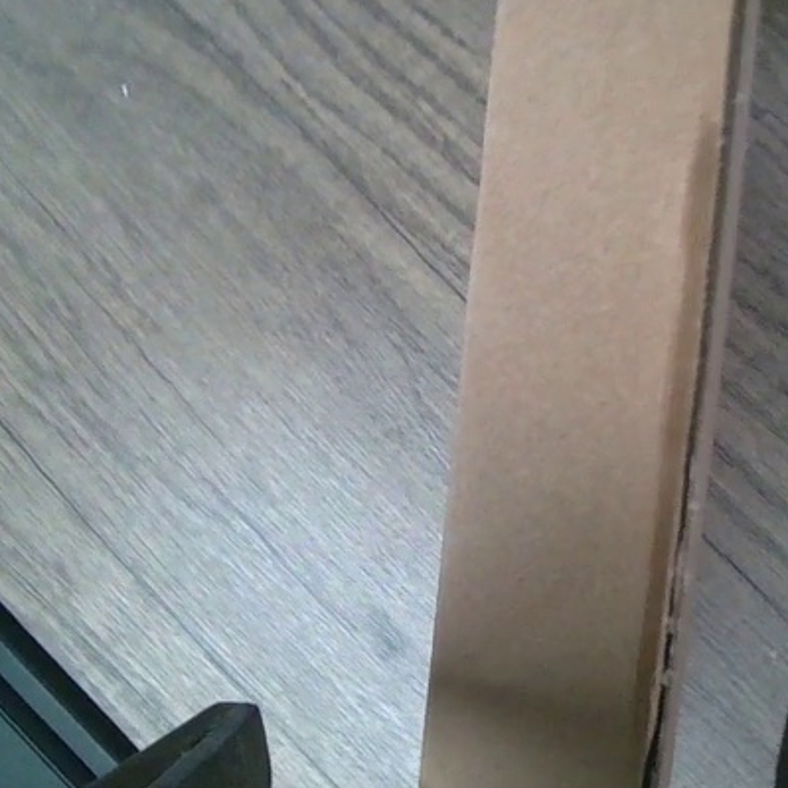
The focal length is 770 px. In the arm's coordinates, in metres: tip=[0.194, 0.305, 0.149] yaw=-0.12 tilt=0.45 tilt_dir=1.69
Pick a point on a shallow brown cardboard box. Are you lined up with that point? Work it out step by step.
Shallow brown cardboard box: at (619, 93)
Going straight down, the gripper lands at: (524, 748)
Offset right in the image ≈ 0.012 m
Offset up in the image ≈ 0.079 m
Image right, in the arm's axes = (cos(yaw), sin(yaw)) = (cos(-0.12), sin(-0.12)) = (0.993, -0.120)
Image up, in the arm's axes = (-sin(yaw), cos(yaw)) = (0.120, 0.993)
Move = offset right × image right + offset up × image up = 0.012 × (0.993, -0.120) + 0.079 × (0.120, 0.993) = (0.021, 0.077) m
New position = tip + move = (0.194, 0.305) + (0.021, 0.077) = (0.215, 0.382) m
Distance to move = √(0.021² + 0.077²) = 0.080 m
Lined up (within 0.02 m)? 0.080 ≥ 0.02, so no
